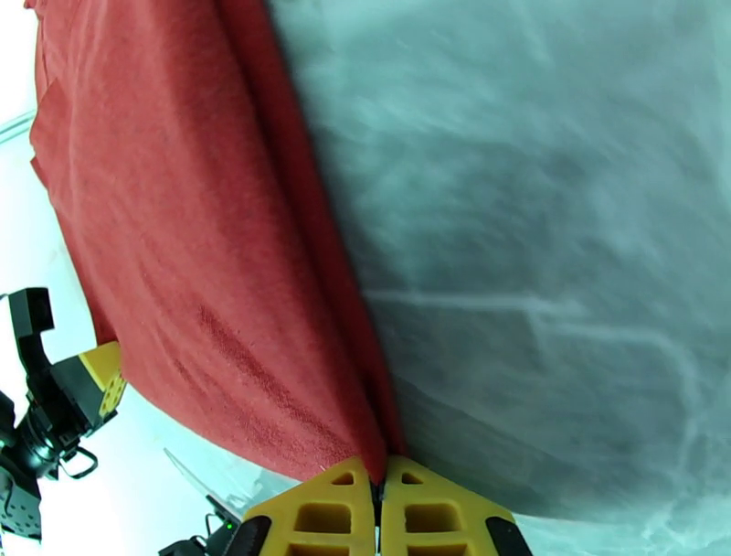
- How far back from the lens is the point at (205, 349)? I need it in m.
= 0.11
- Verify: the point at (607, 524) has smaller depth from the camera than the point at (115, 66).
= yes
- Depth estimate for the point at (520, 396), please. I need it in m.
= 0.06
